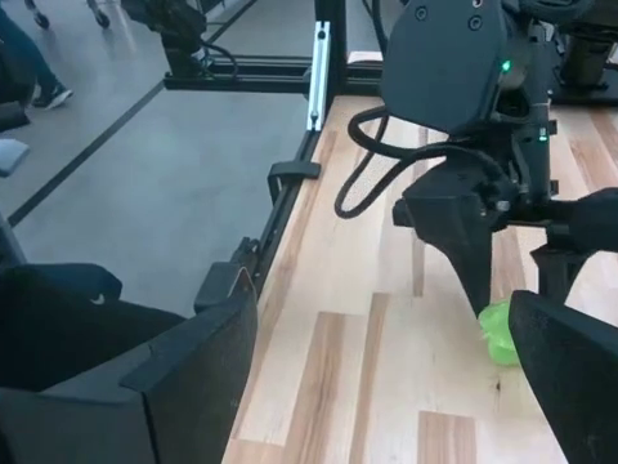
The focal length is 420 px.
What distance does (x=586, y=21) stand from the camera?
19.89 inches

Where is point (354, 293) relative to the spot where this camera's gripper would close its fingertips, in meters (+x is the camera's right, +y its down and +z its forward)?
(0.020, 0.033, 0.254)

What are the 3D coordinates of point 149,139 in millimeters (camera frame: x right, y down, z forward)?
(-806, -470, 2219)

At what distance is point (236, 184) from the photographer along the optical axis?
187.0 centimetres

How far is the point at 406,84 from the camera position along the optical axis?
0.21m

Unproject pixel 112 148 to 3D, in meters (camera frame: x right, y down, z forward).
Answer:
(-0.976, -0.415, 2.184)

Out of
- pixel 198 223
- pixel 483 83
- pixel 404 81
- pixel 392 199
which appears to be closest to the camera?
pixel 483 83

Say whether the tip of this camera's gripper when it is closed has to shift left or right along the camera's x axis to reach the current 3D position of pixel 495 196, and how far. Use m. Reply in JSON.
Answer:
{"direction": "right", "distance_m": 0.088}

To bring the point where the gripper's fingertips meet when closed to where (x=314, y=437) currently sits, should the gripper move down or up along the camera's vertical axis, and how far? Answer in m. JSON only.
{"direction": "down", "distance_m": 0.117}

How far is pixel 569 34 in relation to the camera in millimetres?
530

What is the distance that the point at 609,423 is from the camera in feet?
0.22

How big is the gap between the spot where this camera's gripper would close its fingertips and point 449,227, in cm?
16.0

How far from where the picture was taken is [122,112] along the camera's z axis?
8.056ft

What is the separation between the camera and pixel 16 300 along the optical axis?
0.68 m

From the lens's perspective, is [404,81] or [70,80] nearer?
[404,81]

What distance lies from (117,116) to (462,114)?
2558 millimetres

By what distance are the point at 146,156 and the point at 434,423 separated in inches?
81.85

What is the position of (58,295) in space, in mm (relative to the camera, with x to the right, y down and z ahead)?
(-403, 103, 709)

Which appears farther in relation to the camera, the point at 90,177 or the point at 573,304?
the point at 90,177

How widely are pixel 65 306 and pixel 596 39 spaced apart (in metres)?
0.87

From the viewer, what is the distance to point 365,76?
648 mm

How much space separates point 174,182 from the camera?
75.88 inches

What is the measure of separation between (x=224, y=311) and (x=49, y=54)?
3.83 m

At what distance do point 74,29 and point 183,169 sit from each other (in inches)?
96.30

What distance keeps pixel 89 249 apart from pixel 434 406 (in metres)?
1.66

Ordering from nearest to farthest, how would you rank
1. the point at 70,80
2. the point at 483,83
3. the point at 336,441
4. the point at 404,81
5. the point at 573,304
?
the point at 483,83 < the point at 404,81 < the point at 336,441 < the point at 573,304 < the point at 70,80

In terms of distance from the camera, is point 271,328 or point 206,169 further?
point 206,169
